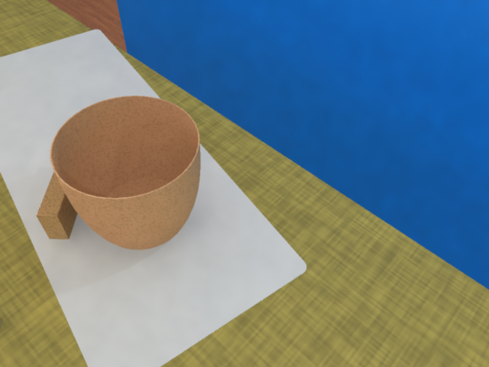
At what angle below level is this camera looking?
50°.
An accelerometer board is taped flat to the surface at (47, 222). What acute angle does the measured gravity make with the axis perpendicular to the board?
90°.
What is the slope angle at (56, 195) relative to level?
0°.
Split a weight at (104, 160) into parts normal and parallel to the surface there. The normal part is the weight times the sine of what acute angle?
12°.
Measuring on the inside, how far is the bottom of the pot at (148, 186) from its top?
12.5cm.
